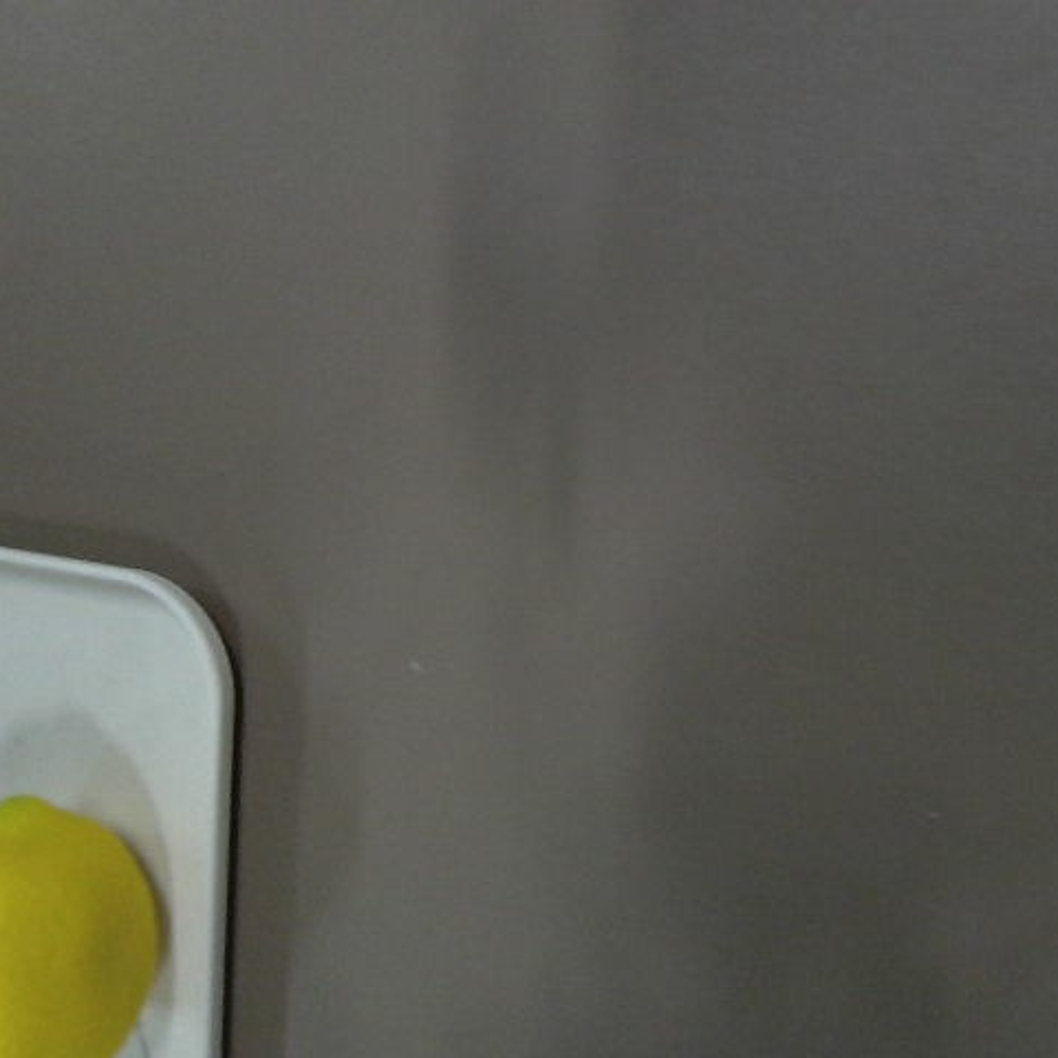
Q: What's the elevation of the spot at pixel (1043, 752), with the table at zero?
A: approx. 0.0 inches
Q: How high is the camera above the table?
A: approx. 9.6 inches
